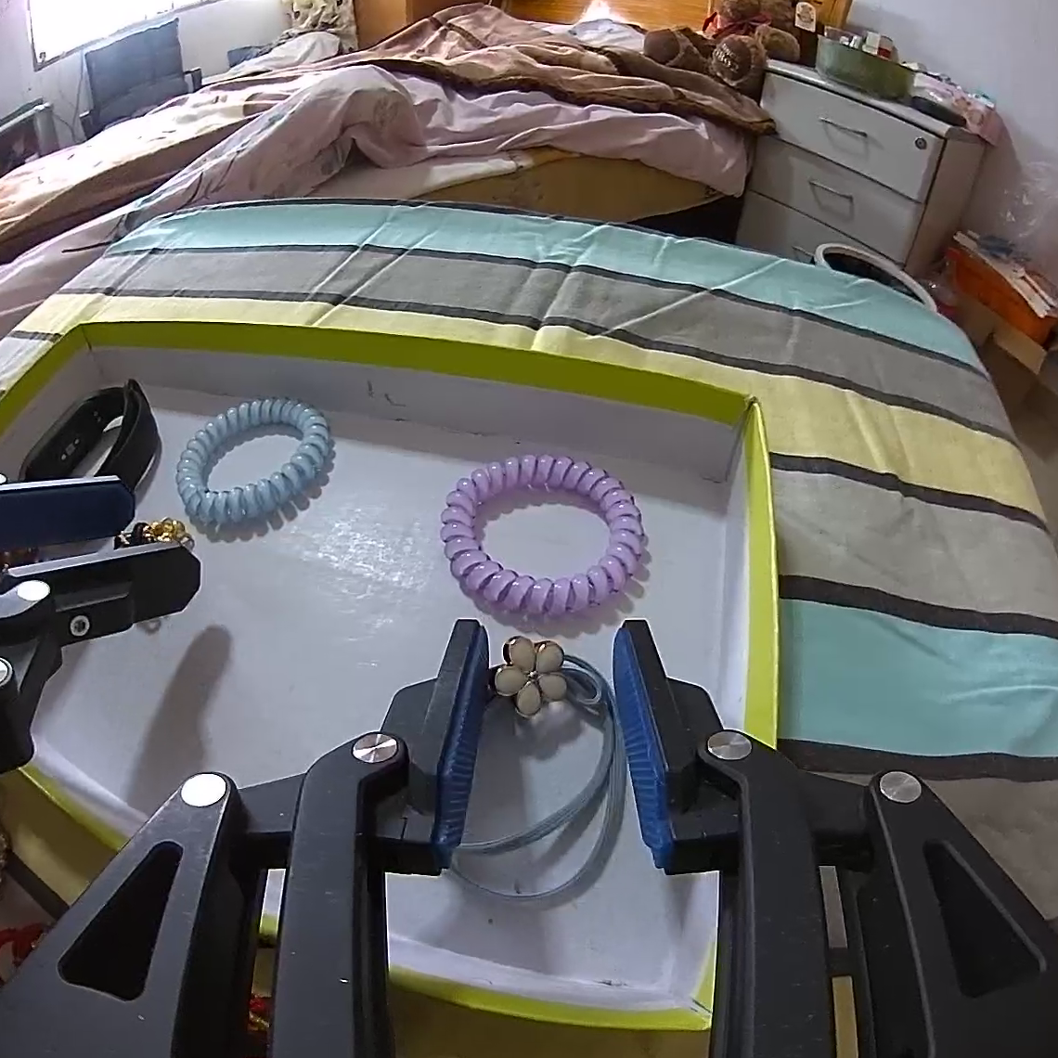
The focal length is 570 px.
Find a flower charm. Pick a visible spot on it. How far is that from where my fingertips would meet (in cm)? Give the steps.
Where the fingertips would meet: pixel (550, 653), depth ≈ 12.9 cm
Flower charm: pixel (532, 678), depth ≈ 11.7 cm
Forward = object depth - fingertip depth = 11.7 - 12.9 = -1.2 cm
Right of the fingertips ≈ -0.4 cm
Down from the fingertips ≈ 0.2 cm
Total distance = sqrt(forward^2 + right^2 + down^2) = sqrt((-1.2)^2 + (-0.4)^2 + 0.2^2) = 1.3 cm
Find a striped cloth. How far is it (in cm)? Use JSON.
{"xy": [929, 628], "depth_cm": 13.8}
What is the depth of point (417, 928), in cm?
9.0
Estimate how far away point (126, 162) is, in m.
0.564
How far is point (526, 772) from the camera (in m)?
0.114
